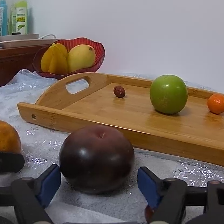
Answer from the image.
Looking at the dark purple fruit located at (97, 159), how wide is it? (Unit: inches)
2.4 inches
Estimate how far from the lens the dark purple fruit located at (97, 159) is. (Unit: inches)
5.8 inches
